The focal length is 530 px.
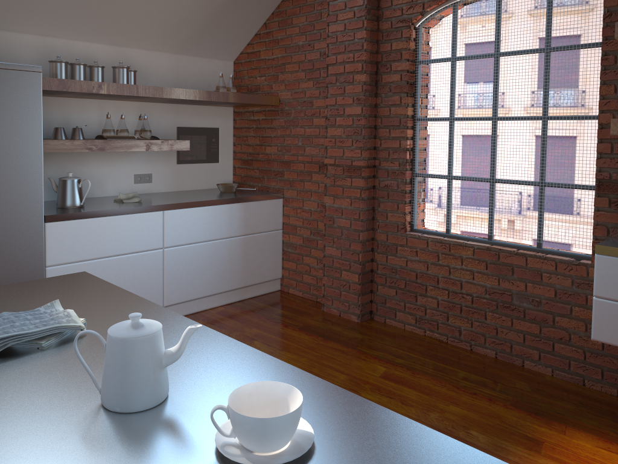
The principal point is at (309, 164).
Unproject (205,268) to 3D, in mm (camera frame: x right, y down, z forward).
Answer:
(-802, 800, 4113)

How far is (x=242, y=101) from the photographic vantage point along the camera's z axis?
14.3 feet

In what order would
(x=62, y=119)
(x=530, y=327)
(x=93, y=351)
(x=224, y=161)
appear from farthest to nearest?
(x=224, y=161), (x=62, y=119), (x=530, y=327), (x=93, y=351)

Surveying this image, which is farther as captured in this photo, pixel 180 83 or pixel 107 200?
pixel 180 83

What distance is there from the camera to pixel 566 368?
3035 mm

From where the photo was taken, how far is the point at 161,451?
80 cm

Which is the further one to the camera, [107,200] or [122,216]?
[107,200]

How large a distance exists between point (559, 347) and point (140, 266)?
2727 millimetres

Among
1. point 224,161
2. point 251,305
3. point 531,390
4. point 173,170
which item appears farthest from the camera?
point 224,161

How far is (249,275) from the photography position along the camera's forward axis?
443cm

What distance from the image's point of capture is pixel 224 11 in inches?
174

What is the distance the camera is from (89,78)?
373 centimetres

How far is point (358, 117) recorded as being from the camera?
389cm

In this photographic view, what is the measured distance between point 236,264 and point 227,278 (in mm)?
126

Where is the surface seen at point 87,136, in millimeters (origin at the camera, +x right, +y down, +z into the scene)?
(-1719, -224, 4128)

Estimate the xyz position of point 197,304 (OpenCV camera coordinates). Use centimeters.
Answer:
(-86, 108, 410)

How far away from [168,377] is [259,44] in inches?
161

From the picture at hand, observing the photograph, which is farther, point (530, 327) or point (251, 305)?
point (251, 305)

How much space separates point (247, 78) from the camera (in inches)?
196

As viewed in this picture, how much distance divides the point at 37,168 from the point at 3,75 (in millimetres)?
564

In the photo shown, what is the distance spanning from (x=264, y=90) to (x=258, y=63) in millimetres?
266

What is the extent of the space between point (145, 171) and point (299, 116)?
4.55ft

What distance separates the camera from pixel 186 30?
14.5ft
